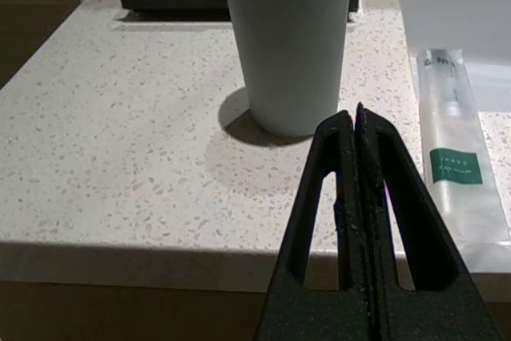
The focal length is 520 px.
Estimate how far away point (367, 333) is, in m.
0.078
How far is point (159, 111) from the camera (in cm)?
37.3
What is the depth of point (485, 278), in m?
0.254
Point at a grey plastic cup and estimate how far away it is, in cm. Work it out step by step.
Pixel: (291, 58)
Edges: (233, 28), (343, 39)
Apparent span = √((343 - 233)² + (39 - 28)²) = 111 px
True span ≈ 6.6 cm
Distance = focal length · true span / apparent span = 520 · 6.6 / 111 = 30.9 cm
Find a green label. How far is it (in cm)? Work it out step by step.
Pixel: (455, 165)
Edges: (431, 166), (479, 166)
Apparent span = 479 - 431 = 48 px
True span ≈ 2.9 cm
Distance = focal length · true span / apparent span = 520 · 2.9 / 48 = 31.4 cm
